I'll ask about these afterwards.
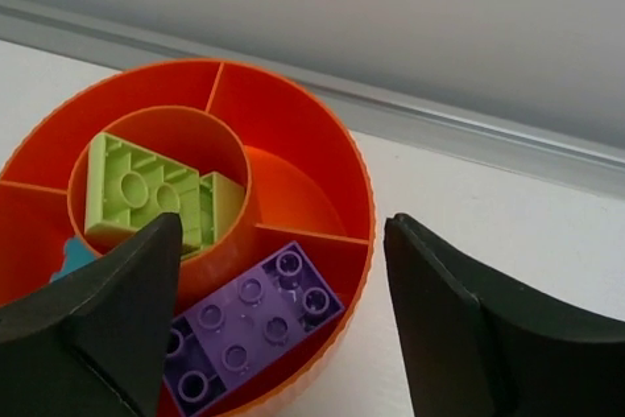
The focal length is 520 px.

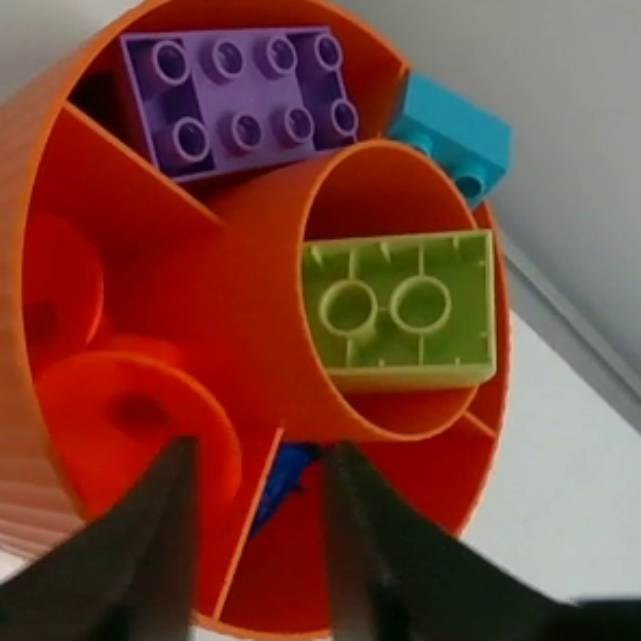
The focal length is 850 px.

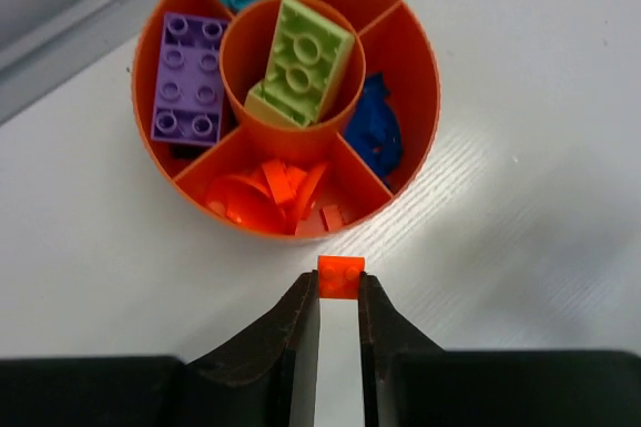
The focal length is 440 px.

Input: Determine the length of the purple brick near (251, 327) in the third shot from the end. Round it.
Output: The real-world length of the purple brick near (251, 327) in the third shot from the end comes to approximately 6 centimeters.
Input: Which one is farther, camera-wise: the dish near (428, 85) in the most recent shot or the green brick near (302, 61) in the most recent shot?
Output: Given the dish near (428, 85) in the most recent shot and the green brick near (302, 61) in the most recent shot, the farther one from the lens is the dish.
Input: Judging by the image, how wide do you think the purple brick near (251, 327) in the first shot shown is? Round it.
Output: The span of the purple brick near (251, 327) in the first shot shown from edge to edge is 3 centimeters.
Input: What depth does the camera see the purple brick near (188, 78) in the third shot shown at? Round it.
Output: The depth of the purple brick near (188, 78) in the third shot shown is 21 centimeters.
